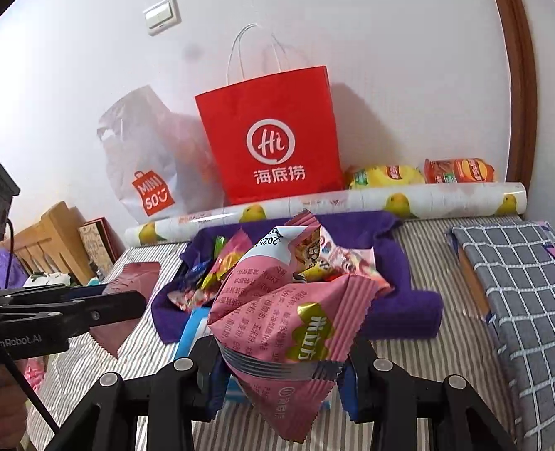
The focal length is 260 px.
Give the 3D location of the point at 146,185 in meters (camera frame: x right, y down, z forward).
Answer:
(-0.274, -0.090, 0.487)

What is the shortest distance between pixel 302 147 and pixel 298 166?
0.036m

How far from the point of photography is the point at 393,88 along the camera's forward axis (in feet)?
1.446

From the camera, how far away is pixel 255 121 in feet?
1.342

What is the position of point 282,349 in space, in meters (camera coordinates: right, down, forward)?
(0.001, 0.036, 0.068)

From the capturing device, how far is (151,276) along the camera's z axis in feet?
0.520

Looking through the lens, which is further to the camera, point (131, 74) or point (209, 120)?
point (131, 74)

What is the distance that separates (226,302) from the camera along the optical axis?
0.269ft

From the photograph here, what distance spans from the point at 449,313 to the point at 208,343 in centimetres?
29.1

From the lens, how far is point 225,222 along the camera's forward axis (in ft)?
1.507

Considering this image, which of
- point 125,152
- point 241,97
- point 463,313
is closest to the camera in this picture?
point 463,313

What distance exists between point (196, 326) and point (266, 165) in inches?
12.09

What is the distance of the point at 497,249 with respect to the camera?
0.858 feet

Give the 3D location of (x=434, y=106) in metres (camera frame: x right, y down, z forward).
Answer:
(0.335, -0.268, 0.437)

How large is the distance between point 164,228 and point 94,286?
0.348m

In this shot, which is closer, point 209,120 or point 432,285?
point 432,285

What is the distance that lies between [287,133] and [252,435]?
0.423m

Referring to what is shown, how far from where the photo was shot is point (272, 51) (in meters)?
0.443

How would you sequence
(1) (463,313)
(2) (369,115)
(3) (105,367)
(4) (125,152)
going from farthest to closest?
(2) (369,115) → (4) (125,152) → (3) (105,367) → (1) (463,313)

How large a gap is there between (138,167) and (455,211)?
60.0cm

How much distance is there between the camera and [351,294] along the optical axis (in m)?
0.069

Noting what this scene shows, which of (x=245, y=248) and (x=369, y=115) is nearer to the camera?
(x=245, y=248)

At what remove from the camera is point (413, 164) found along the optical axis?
20.35 inches
